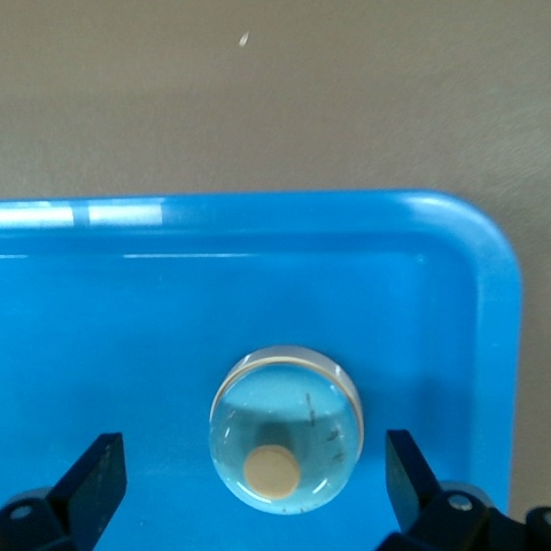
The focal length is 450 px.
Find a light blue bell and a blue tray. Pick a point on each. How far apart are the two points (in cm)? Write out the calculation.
Light blue bell: pixel (284, 427), depth ~ 15.7 cm
Blue tray: pixel (257, 230), depth ~ 15.4 cm
Gap in the image plane ~ 7.0 cm
Depth gap = 15.7 - 15.4 = 0.3 cm
Total distance = sqrt(gap in the image plane**2 + depth gap**2) = sqrt(7.0**2 + 0.3**2) = 7.0 cm
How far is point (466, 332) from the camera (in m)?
0.16
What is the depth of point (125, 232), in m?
0.16
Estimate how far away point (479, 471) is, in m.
0.16
